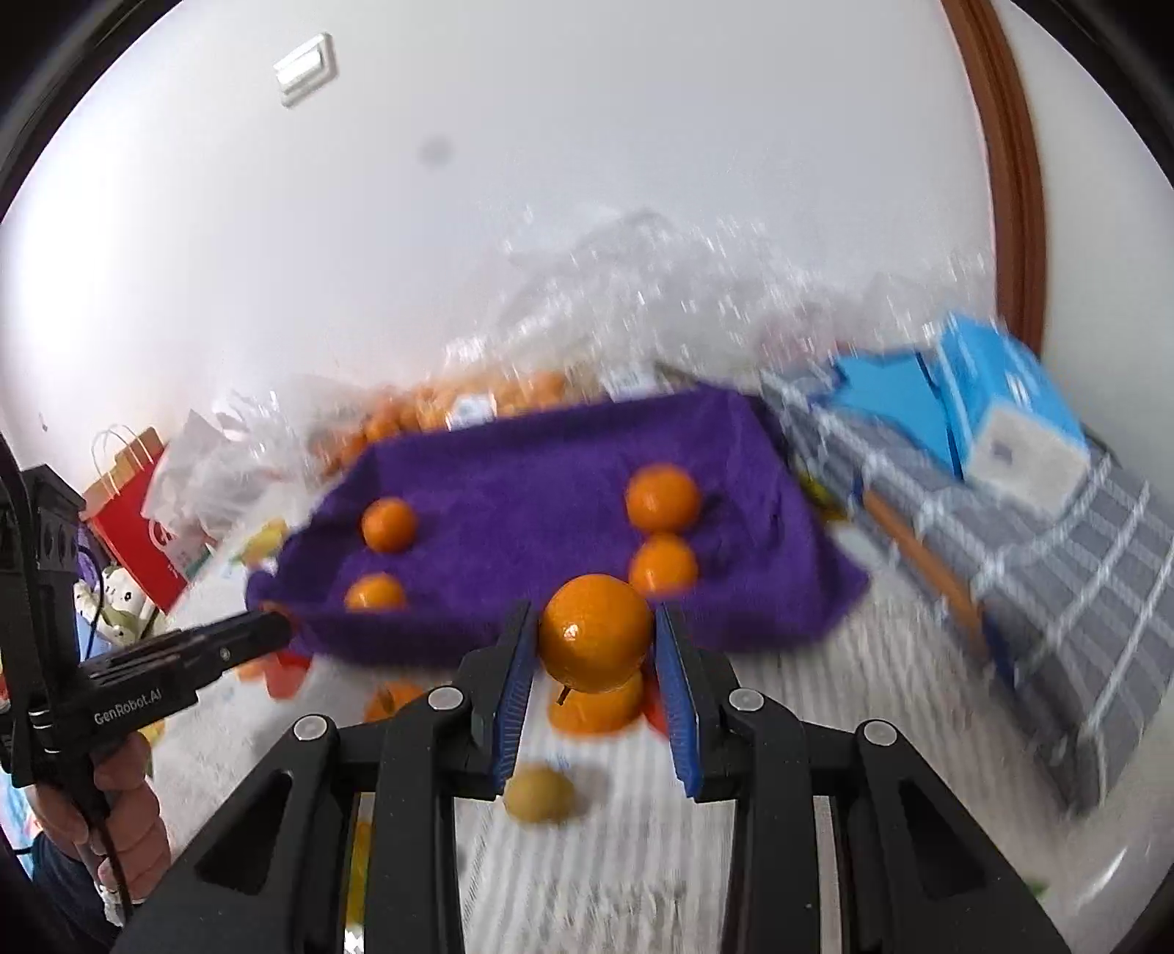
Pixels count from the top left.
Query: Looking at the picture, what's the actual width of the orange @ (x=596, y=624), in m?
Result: 0.028 m
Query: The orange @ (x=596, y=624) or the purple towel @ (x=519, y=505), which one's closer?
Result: the orange
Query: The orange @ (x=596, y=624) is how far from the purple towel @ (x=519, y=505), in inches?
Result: 8.6 in
